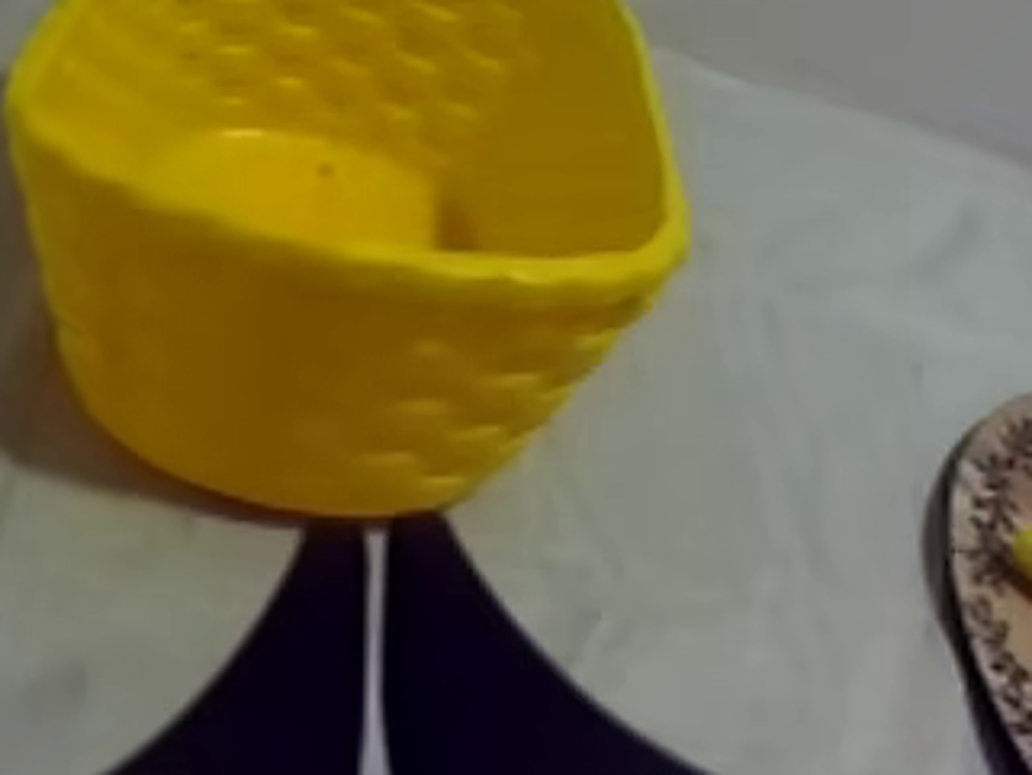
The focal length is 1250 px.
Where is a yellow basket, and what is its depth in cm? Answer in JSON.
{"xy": [348, 162], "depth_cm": 52.4}
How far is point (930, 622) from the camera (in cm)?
39.6
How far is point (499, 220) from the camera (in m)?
0.489
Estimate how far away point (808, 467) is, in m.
0.447
